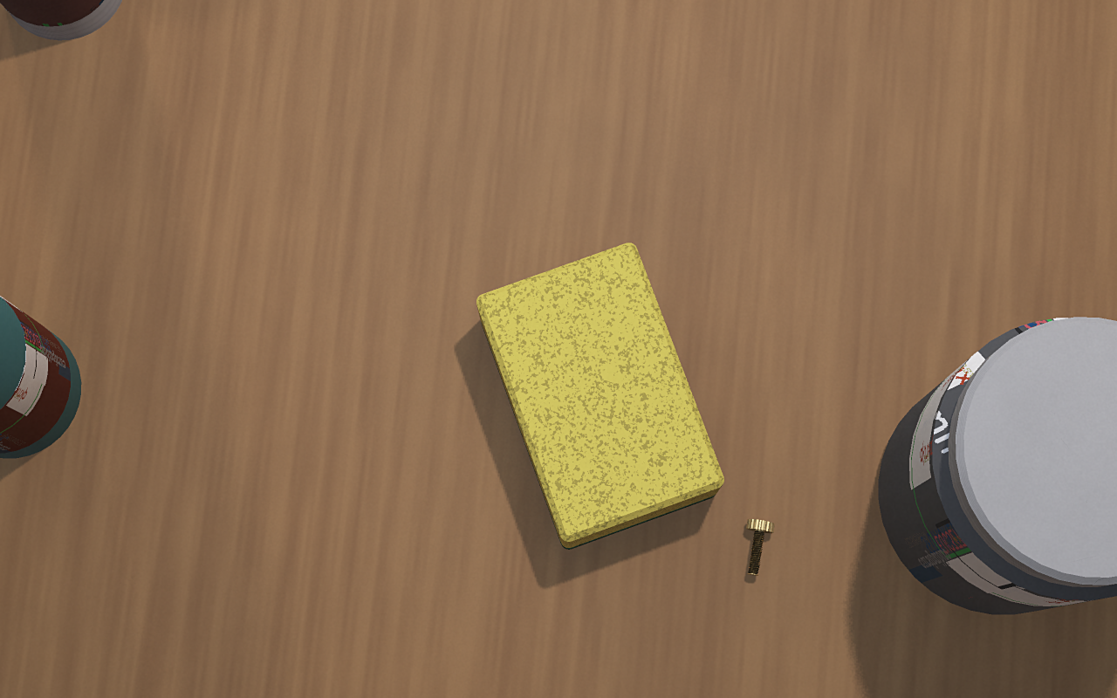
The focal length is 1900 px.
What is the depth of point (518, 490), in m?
0.671
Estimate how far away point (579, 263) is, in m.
0.649
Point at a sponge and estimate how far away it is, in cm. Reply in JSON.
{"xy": [599, 395], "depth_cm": 64.0}
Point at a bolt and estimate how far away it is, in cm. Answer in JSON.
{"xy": [757, 542], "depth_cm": 66.1}
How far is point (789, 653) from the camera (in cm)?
66.0
